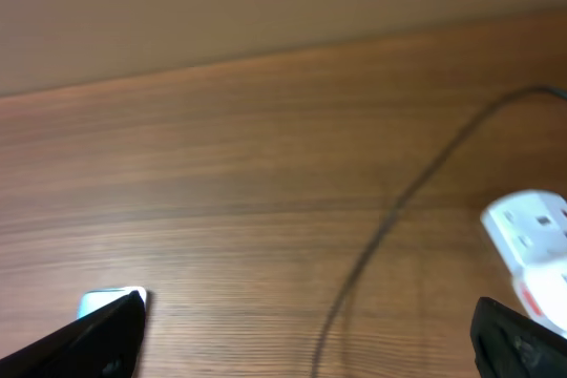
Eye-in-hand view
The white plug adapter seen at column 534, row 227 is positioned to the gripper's right.
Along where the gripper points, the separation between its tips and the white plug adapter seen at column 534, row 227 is 16 centimetres.
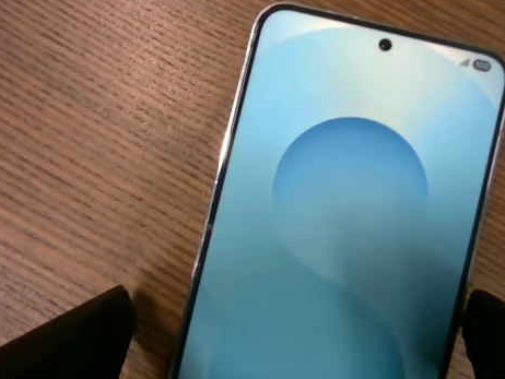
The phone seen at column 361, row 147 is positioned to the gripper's right.
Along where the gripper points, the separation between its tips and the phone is 2 centimetres.
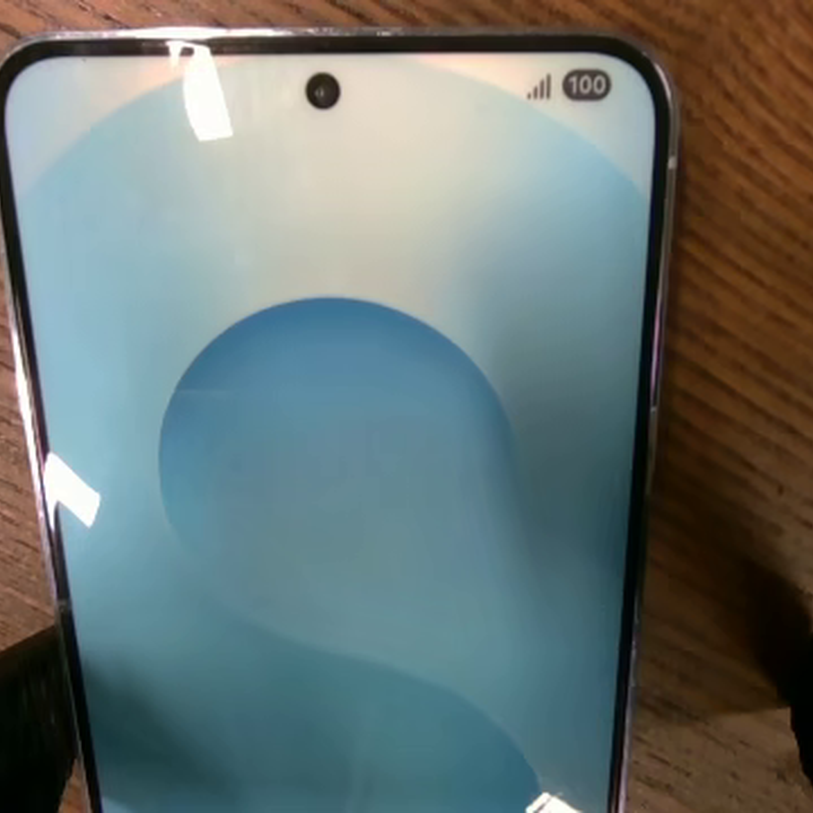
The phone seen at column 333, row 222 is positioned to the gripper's left.
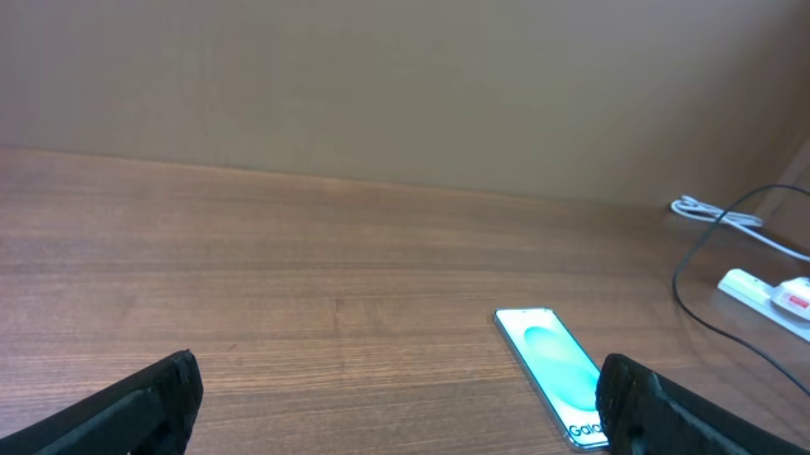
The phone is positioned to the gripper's right.
